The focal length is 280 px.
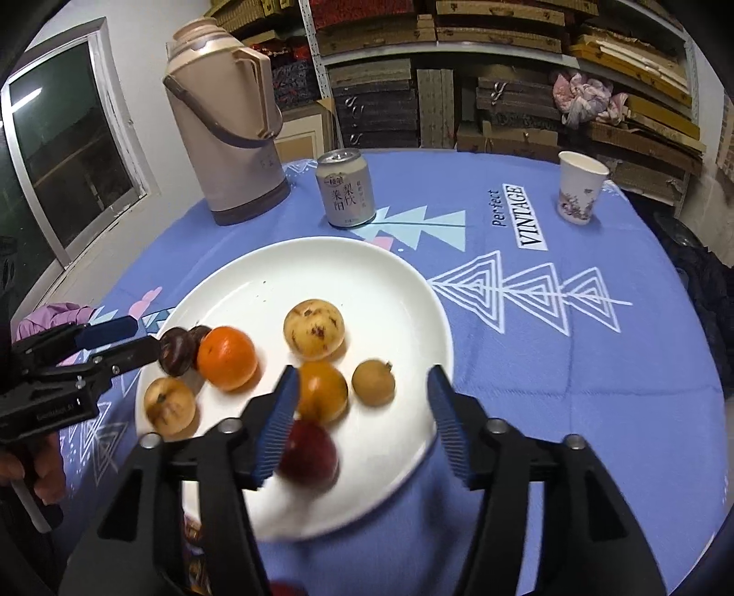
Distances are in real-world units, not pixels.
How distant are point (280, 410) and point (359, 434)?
8.8 centimetres

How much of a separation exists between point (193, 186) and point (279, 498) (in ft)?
5.171

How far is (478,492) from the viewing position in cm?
12.8

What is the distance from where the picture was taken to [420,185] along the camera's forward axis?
403mm

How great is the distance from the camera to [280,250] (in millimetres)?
273

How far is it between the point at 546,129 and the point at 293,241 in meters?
1.230

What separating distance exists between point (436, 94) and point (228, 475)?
53.50 inches

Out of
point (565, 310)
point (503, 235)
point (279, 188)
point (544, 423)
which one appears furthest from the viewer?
point (279, 188)

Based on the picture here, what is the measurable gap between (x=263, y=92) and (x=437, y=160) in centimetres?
33.1

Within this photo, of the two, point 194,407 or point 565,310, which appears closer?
point 194,407

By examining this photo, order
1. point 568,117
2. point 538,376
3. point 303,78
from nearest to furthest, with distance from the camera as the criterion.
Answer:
point 538,376
point 568,117
point 303,78

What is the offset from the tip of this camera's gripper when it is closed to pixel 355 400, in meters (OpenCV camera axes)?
(-0.006, 0.029, 0.051)

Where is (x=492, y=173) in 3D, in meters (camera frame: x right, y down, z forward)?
(0.220, -0.217, 0.405)

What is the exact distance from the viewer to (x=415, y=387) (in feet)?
0.556

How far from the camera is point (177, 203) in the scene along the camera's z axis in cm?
117.4

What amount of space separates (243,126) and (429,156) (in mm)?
347

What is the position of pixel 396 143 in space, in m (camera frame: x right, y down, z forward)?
(0.161, -0.758, 1.196)

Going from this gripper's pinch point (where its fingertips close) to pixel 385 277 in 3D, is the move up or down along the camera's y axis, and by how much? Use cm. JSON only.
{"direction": "up", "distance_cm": 5.7}

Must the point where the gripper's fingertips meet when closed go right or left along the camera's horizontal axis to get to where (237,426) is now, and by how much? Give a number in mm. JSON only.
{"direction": "left", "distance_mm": 39}

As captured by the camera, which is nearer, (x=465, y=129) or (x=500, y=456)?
(x=500, y=456)

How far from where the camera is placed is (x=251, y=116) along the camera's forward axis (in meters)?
0.341

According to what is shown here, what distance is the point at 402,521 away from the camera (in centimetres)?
12.5

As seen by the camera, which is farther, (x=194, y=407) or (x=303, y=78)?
(x=303, y=78)

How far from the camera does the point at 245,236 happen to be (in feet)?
1.274

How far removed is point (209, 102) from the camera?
289 millimetres

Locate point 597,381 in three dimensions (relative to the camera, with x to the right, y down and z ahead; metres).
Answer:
(0.178, 0.060, 0.151)

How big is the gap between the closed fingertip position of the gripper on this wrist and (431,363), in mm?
58
